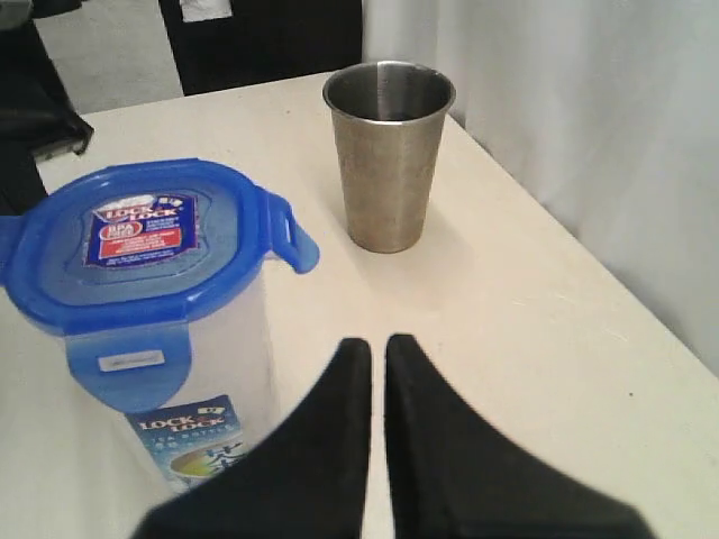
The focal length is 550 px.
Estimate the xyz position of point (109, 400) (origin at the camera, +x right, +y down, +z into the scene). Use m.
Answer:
(-0.078, 0.048, 0.174)

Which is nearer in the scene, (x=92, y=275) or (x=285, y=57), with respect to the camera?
(x=92, y=275)

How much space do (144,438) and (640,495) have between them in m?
0.252

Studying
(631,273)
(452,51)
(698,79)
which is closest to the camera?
(698,79)

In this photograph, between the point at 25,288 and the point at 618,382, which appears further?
the point at 618,382

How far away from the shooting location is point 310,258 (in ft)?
0.659

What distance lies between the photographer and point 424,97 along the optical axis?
392mm

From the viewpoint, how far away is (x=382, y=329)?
14.73 inches

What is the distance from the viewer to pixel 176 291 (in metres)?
0.156

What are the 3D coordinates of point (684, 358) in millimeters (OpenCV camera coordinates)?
(209, 71, 358)

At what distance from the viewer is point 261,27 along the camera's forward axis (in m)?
0.636

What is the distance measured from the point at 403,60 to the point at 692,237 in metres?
0.387

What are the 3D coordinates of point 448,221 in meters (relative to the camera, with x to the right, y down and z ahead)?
(0.075, -0.021, 0.457)

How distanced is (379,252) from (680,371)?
0.703ft

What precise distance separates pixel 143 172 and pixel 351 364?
0.415ft

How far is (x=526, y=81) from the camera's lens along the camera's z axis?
1.462 feet

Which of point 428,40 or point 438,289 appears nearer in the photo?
point 438,289

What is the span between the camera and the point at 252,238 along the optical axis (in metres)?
0.169

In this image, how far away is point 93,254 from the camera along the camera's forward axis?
16.7 cm

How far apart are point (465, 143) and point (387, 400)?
46.7 cm

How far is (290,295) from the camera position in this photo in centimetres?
39.6

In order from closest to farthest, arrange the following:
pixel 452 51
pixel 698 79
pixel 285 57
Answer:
pixel 698 79 < pixel 452 51 < pixel 285 57

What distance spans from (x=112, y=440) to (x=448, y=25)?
1.453 ft
